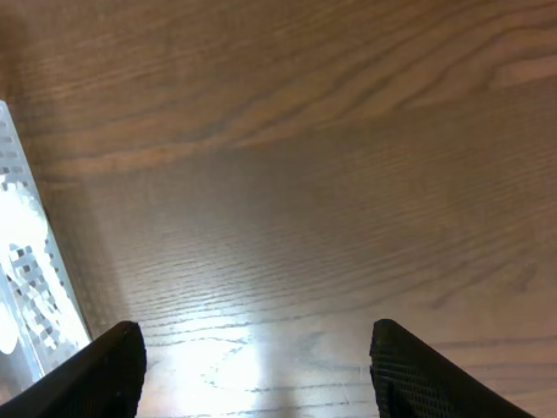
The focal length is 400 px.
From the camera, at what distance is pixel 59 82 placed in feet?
1.096

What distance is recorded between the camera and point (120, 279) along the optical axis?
36.3 cm

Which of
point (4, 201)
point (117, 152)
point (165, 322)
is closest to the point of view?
point (4, 201)

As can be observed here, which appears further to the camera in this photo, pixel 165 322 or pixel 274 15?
pixel 165 322

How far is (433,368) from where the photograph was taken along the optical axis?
2.81 inches

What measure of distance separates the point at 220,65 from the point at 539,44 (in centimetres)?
26.0

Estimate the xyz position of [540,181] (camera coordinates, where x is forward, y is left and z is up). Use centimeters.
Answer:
(35.0, -22.2, 2.3)

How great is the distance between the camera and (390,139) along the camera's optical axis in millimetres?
344

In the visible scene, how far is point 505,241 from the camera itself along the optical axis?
14.11 inches

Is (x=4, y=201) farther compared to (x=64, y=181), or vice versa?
(x=64, y=181)

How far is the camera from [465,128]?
1.126 feet

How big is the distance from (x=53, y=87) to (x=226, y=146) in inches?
6.40

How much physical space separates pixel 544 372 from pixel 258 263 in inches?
10.99

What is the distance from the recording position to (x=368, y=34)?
1.084 ft

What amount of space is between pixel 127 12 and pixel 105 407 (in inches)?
13.28

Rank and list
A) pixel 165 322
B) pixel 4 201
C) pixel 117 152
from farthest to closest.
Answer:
pixel 165 322 → pixel 117 152 → pixel 4 201

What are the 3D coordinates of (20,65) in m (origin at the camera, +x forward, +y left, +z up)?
(0.331, 0.228, 0.127)

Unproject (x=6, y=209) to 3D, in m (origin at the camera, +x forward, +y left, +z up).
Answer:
(0.297, 0.215, 0.000)

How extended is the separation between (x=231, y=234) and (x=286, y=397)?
0.168 meters

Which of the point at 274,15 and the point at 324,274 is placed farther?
the point at 324,274

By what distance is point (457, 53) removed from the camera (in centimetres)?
33.3

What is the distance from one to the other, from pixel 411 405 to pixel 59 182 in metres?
0.357

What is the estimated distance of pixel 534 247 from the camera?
0.359 m
